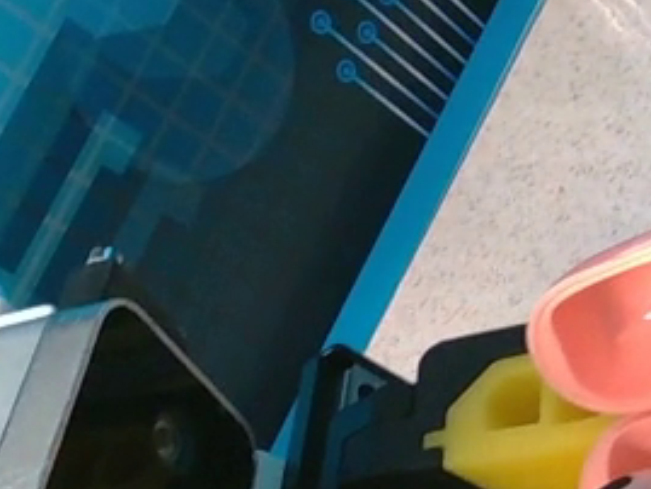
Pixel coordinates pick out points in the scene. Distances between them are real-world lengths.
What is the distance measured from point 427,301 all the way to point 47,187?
284 mm

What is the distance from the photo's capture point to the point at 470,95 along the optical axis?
824mm

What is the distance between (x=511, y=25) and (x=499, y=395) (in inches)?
28.61

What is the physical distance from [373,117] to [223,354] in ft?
0.771

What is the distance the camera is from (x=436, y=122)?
84.3 centimetres

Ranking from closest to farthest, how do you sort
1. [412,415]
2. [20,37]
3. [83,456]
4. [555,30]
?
[83,456] → [412,415] → [20,37] → [555,30]

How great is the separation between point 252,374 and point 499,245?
0.232 meters

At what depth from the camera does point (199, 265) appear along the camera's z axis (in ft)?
2.435

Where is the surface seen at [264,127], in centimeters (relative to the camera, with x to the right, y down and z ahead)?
(-4.7, -9.0, 76.3)

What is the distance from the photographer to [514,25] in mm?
832

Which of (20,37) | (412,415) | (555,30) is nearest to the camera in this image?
(412,415)

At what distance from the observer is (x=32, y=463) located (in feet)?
0.407

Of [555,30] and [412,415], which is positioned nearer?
[412,415]

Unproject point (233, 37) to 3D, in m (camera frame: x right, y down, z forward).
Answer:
(-0.069, -0.154, 0.747)

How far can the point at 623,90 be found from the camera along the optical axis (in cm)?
65.7

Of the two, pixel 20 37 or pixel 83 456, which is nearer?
pixel 83 456

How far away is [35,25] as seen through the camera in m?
0.675

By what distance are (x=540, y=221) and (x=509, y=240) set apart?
0.027 meters

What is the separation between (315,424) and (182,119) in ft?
1.878

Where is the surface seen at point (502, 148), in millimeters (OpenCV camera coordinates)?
(134, -70, 730)

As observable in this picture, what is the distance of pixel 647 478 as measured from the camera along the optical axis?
0.115 m

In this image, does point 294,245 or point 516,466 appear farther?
point 294,245

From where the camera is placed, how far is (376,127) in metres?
0.815
